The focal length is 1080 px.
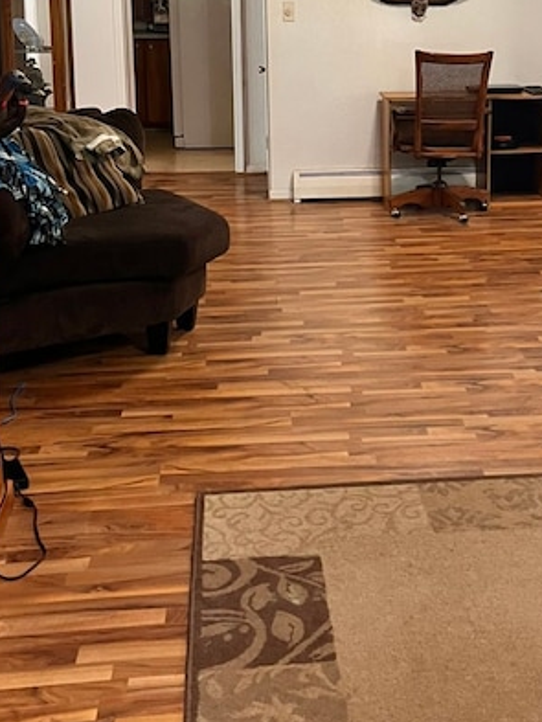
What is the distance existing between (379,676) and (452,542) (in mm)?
537

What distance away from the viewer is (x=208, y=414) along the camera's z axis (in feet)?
11.5

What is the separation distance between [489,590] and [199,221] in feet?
6.64

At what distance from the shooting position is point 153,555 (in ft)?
8.90

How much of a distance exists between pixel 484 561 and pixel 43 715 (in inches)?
40.1

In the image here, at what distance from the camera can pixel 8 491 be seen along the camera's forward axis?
118 inches

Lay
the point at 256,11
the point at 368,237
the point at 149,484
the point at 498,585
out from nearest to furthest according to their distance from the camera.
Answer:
the point at 498,585, the point at 149,484, the point at 368,237, the point at 256,11

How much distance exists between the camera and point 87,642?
7.88 feet

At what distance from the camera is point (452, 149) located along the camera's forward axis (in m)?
6.10

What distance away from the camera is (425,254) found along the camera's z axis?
5.39m

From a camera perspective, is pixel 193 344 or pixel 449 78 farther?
pixel 449 78

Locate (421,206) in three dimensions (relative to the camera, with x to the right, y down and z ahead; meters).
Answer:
(0.91, -0.94, 6.46)

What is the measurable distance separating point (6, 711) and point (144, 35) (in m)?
7.91

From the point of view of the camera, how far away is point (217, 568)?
263 centimetres

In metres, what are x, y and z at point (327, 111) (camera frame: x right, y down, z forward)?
(0.35, -1.57, 6.67)

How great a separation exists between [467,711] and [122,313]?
2087 millimetres

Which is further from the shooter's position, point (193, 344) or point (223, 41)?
point (223, 41)

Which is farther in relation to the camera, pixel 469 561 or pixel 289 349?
pixel 289 349

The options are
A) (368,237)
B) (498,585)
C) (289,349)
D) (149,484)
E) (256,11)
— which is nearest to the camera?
(498,585)

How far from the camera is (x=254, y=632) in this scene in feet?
7.84

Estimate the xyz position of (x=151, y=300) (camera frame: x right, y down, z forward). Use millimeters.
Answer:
(-414, -219, 3846)

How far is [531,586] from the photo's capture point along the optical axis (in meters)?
2.48

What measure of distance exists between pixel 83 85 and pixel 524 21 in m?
3.02
